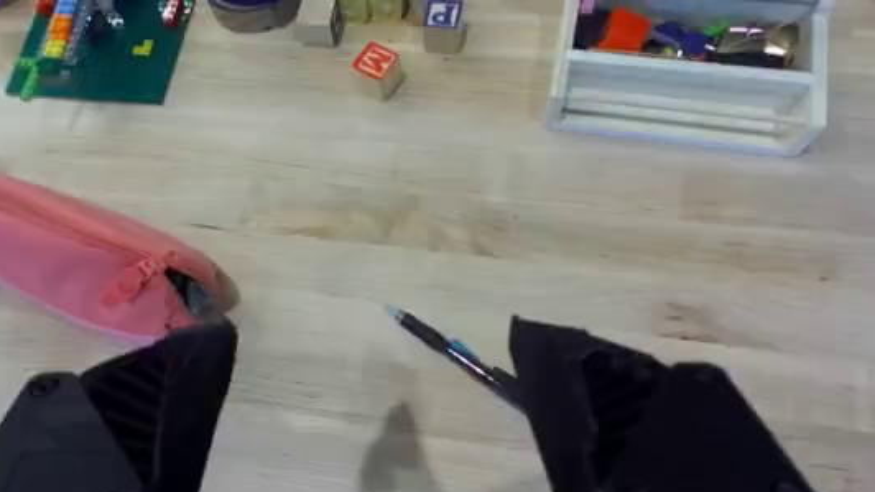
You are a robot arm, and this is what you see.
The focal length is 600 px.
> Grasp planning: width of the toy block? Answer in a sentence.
To grasp the toy block, the gripper must open about 0.041 m.
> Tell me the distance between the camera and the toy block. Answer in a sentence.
The toy block sits 0.484 m from the camera.
